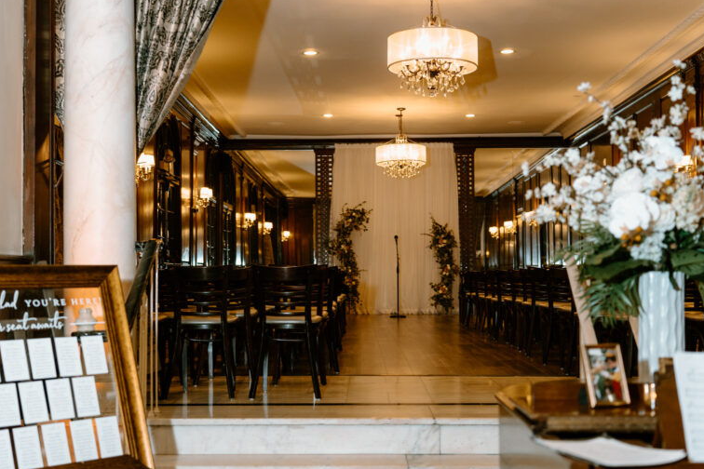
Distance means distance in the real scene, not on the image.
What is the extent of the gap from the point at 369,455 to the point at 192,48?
2306 millimetres

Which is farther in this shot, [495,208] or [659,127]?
[495,208]

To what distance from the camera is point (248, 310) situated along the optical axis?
220 inches

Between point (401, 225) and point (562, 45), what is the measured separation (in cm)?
659

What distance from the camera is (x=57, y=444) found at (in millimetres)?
2262

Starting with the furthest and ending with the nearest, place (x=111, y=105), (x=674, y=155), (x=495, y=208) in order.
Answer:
1. (x=495, y=208)
2. (x=111, y=105)
3. (x=674, y=155)

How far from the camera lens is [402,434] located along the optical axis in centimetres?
408

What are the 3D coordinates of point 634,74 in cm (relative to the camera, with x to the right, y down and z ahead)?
(370, -209, 1060)

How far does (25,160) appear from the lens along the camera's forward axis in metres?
3.83

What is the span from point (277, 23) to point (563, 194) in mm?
6517

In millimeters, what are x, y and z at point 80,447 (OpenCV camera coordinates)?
(-792, 620, 2303)

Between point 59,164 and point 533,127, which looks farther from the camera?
point 533,127

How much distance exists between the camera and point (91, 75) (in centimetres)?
383

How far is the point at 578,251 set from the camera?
8.23ft

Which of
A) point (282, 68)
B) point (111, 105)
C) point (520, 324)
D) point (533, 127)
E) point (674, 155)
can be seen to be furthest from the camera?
point (533, 127)

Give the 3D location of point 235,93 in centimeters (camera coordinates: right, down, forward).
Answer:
(-167, -201, 1144)

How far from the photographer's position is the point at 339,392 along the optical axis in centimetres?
522

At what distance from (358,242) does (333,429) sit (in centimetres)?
1140

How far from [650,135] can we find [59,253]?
291 centimetres

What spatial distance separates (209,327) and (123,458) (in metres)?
3.28

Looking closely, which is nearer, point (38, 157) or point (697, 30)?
point (38, 157)

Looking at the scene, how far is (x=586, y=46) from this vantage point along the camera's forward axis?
9479 mm

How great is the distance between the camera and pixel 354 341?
9.25 metres
